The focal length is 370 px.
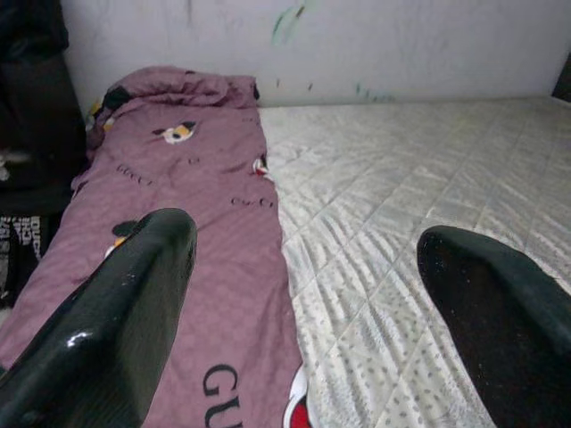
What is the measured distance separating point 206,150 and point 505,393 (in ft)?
3.108

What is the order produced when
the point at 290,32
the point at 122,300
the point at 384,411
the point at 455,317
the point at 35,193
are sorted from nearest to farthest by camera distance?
the point at 122,300 → the point at 455,317 → the point at 384,411 → the point at 35,193 → the point at 290,32

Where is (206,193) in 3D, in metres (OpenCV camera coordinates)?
(-0.179, -0.044, 0.804)

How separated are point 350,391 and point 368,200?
466 mm

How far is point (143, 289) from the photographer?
0.216ft

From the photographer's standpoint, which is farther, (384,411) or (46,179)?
(46,179)

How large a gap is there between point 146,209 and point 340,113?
2.667 feet

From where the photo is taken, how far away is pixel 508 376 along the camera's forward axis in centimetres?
6.7

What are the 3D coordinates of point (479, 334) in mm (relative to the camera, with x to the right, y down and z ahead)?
(41, 26, 76)

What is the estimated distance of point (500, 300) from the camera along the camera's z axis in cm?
6.9

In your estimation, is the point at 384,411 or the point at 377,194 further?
the point at 377,194

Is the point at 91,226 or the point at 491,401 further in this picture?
the point at 91,226

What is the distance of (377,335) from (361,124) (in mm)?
854

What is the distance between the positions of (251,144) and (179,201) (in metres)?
0.302

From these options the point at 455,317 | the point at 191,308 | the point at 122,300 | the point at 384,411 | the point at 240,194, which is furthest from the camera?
the point at 240,194

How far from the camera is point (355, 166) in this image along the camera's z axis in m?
0.972

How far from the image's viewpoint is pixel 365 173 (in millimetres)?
940

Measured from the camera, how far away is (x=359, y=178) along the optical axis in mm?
918

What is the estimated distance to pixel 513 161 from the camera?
1018 millimetres

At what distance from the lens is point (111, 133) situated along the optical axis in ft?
3.442

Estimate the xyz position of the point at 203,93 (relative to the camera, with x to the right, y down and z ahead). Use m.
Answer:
(-0.275, -0.396, 1.193)

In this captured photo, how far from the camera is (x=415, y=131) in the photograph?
118.7 cm

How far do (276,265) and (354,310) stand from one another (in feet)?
0.495
